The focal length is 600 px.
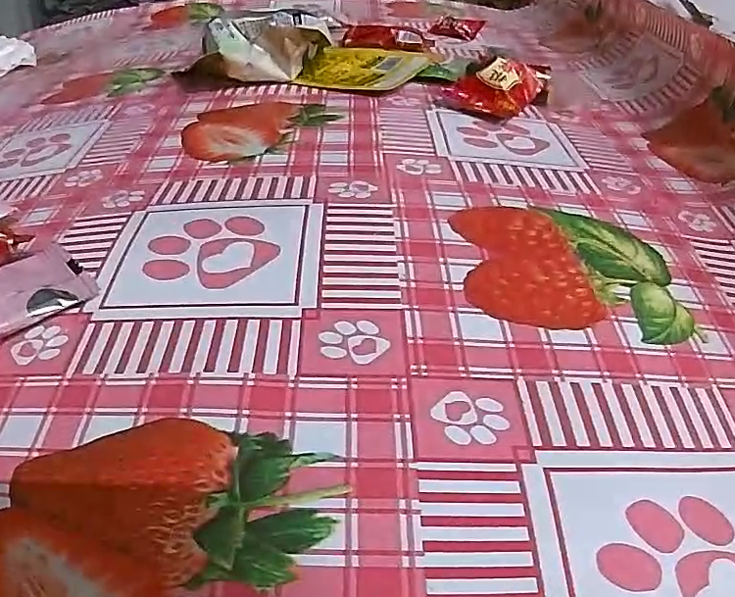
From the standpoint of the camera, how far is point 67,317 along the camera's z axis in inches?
7.01

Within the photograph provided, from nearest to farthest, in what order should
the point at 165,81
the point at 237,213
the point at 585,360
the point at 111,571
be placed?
1. the point at 111,571
2. the point at 585,360
3. the point at 237,213
4. the point at 165,81

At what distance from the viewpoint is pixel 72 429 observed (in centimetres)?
14.1

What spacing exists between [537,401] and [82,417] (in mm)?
121

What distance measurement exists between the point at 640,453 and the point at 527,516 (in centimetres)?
4.0

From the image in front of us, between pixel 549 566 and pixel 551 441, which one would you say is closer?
pixel 549 566

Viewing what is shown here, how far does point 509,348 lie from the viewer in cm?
17.2

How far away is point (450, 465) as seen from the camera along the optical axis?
13.7 centimetres

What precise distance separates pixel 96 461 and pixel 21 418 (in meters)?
0.03

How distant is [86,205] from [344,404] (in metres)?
0.16

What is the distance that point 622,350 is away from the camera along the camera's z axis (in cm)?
17.4

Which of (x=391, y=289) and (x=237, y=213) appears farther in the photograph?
(x=237, y=213)

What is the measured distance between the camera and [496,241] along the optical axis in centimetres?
21.7

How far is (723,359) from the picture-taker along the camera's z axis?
0.17 m

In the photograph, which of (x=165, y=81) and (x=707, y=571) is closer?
(x=707, y=571)

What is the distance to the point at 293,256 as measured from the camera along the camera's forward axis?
0.668 ft

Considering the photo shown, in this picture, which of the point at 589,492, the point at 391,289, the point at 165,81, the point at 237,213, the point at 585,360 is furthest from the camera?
the point at 165,81

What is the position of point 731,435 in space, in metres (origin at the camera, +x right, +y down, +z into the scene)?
(0.105, 0.033, 0.148)

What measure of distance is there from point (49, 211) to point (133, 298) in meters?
0.09

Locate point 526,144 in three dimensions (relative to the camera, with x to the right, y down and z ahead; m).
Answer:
(0.082, -0.083, 0.302)

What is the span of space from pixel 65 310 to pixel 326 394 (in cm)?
9.5

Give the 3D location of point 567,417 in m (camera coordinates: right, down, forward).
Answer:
(0.053, 0.030, 0.151)

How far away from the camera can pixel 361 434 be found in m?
0.14
